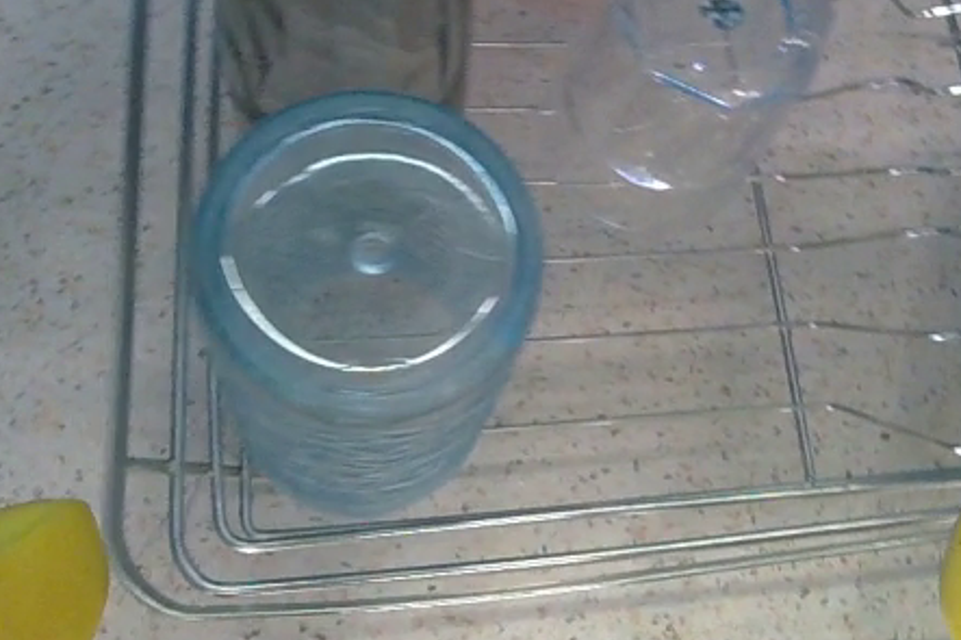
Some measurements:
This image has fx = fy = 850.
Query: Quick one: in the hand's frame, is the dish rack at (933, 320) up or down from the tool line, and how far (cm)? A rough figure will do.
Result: 12 down
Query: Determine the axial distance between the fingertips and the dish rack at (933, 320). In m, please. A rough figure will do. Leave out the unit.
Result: 0.24
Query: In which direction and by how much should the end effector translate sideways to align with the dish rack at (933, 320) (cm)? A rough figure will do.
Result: 17 right
